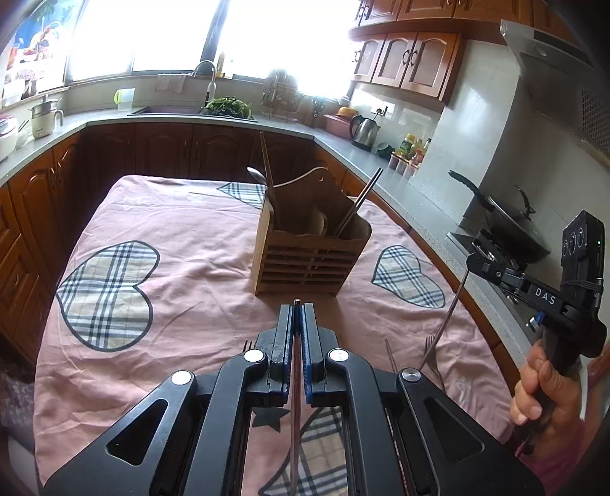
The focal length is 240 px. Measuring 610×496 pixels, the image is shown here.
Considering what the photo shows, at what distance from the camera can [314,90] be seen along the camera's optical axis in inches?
67.05

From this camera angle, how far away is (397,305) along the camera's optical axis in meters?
0.40

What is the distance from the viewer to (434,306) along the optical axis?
0.42m

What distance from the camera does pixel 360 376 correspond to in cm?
6.2

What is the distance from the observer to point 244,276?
14.33 inches

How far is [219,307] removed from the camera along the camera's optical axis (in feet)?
0.99

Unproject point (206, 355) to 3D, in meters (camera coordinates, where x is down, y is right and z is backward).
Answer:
(0.123, -0.102, -0.243)

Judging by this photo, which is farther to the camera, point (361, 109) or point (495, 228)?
point (361, 109)

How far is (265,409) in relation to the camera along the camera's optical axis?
213 millimetres

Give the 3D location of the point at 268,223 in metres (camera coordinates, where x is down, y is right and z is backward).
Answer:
(-0.032, -0.029, -0.274)

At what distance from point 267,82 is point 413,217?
54.19 inches

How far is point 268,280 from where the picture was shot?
332mm

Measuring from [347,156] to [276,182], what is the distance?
52.2 centimetres

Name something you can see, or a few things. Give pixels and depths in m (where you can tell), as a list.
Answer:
- fork (432, 362): 0.310 m
- kettle (364, 132): 1.384 m
- wok (507, 225)
- thin brown chopstick (292, 420)
- wooden utensil holder (305, 248): 0.307 m
- metal utensil (368, 187): 0.343 m

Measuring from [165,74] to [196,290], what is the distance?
1.75m

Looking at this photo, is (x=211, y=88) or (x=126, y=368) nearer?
(x=126, y=368)

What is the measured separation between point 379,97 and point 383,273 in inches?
65.74

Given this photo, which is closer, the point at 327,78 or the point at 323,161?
the point at 323,161
